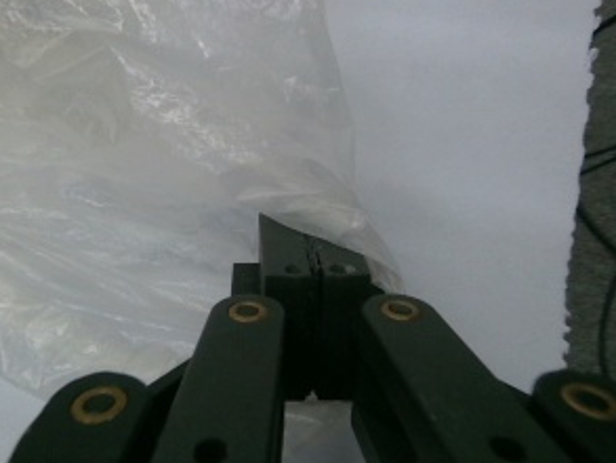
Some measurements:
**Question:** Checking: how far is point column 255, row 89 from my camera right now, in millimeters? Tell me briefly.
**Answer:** The distance from the camera to point column 255, row 89 is 147 millimeters.

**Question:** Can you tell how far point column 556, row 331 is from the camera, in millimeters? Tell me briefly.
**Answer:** Measured from the camera, point column 556, row 331 is 144 millimeters away.

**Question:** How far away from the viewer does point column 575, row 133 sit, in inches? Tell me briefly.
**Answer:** Point column 575, row 133 is at a depth of 5.6 inches.

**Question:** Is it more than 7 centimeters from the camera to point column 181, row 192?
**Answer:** Yes.

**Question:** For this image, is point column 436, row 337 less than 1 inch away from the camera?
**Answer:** No.

